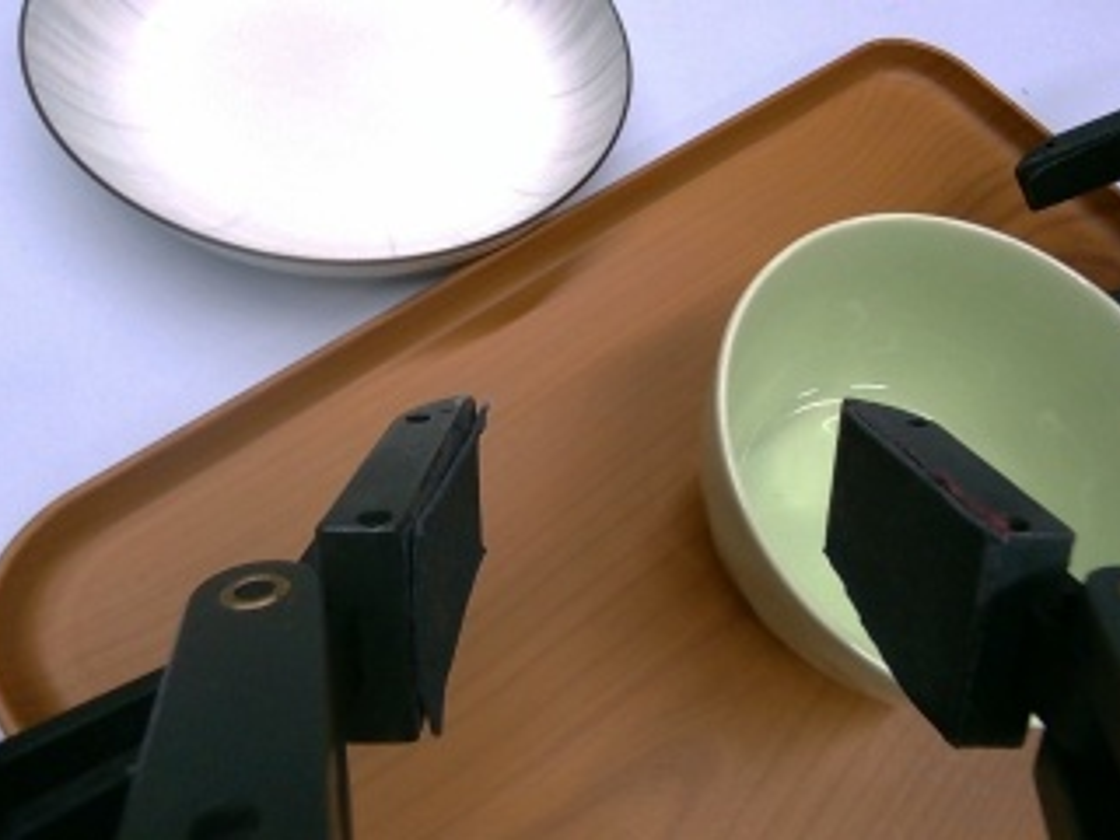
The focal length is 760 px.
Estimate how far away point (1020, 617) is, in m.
0.072
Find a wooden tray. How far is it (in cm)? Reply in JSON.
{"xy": [649, 726], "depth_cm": 18.9}
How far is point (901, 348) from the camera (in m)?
0.220
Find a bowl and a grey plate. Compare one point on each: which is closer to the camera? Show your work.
Bowl: at (908, 313), depth ≈ 21.2 cm
Grey plate: at (351, 134), depth ≈ 25.1 cm
Compare the depths: 21.2 < 25.1
Closer to the camera: bowl
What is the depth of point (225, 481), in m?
0.198
